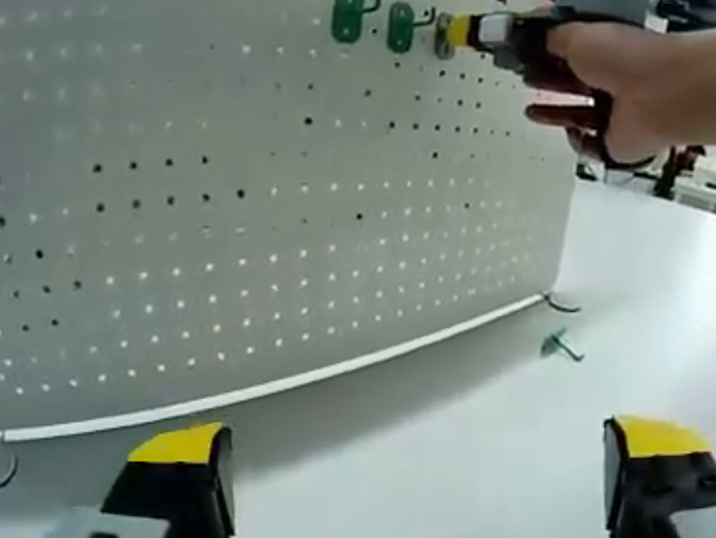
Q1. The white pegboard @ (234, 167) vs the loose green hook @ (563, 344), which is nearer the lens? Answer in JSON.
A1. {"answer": "white pegboard"}

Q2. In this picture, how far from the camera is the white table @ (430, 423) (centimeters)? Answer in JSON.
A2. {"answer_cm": 33.6}

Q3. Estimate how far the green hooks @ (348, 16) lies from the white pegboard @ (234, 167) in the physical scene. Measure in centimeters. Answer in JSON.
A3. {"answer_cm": 14.3}

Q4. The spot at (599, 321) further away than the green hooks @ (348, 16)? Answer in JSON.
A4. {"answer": true}

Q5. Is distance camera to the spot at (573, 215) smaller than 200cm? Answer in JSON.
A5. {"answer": true}

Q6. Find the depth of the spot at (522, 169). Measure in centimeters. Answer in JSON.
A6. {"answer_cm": 44.4}

